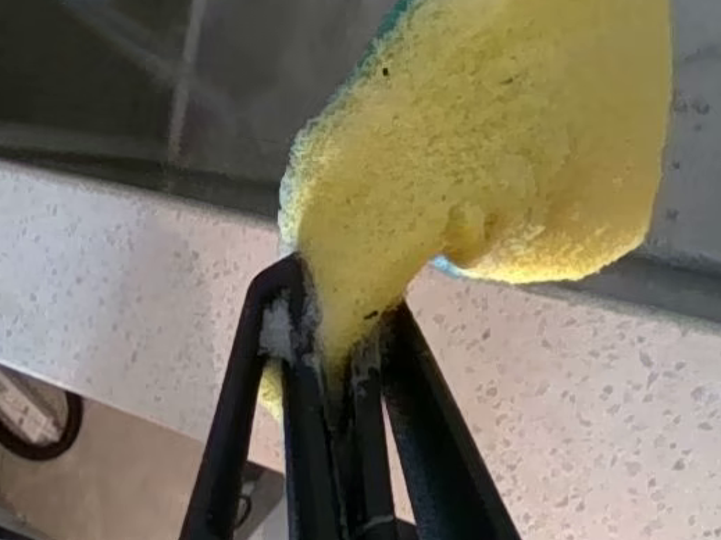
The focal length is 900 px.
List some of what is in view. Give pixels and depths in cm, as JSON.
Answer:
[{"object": "yellow sponge", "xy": [499, 117], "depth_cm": 14.1}]

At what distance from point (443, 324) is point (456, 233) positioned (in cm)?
20.9

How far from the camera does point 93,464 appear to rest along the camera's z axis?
155.0cm

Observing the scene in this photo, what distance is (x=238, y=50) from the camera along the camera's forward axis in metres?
0.639

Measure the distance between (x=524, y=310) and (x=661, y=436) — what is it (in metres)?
0.063

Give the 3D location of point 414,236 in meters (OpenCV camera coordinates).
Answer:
(0.007, -0.005, 0.138)

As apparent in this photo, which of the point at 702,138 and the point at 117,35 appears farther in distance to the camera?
the point at 117,35

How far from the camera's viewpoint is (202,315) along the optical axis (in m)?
0.393

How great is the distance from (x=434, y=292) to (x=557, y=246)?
0.645 feet

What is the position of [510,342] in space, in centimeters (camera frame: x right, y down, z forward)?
(5.3, 2.7, 33.9)

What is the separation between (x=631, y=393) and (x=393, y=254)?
211mm

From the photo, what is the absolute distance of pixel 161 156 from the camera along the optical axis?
25.60 inches

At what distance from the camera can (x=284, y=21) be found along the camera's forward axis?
62.2 cm

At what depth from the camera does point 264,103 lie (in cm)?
62.7

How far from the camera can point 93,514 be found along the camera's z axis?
154.8 centimetres

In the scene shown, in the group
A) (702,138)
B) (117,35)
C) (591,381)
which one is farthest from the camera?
(117,35)

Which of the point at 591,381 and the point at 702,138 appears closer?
the point at 591,381

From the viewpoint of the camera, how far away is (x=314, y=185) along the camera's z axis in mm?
133
